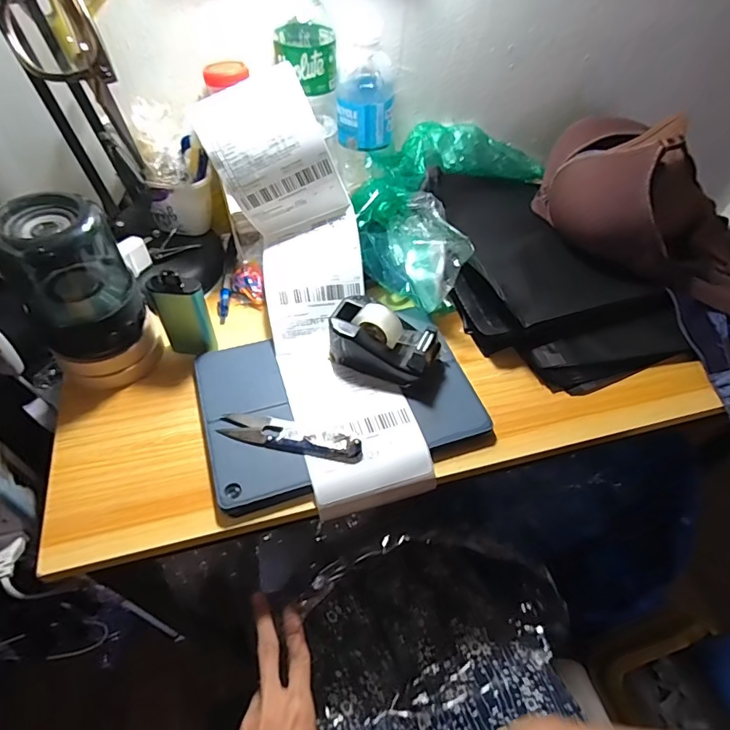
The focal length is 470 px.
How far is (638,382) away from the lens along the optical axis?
0.47 meters

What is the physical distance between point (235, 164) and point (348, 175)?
0.530 feet

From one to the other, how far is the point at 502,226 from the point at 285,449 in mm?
443

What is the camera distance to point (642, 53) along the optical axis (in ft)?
1.88

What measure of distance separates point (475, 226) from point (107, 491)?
551 millimetres

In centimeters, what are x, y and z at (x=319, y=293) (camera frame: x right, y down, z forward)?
(-4.5, -7.1, 46.7)

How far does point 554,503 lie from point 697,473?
7.74 inches

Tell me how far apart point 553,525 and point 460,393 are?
1.347 ft

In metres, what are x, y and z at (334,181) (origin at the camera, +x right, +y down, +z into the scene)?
(-0.030, -0.181, 0.463)

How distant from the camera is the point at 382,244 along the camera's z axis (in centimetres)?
49.7

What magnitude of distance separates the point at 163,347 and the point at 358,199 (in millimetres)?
260

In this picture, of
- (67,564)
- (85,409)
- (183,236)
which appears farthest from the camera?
(183,236)

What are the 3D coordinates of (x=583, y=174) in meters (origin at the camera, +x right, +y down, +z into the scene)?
(0.233, -0.203, 0.502)

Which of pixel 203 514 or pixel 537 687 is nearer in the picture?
pixel 203 514

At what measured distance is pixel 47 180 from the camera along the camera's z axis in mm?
521

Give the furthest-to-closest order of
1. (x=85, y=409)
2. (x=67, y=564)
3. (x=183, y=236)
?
(x=183, y=236) → (x=85, y=409) → (x=67, y=564)

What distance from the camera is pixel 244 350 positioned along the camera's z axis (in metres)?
0.45

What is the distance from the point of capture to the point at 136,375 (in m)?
0.44

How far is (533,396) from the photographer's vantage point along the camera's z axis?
45.4 cm

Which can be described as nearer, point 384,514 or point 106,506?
point 106,506

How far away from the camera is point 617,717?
0.60 m

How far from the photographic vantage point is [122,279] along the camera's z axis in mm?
400
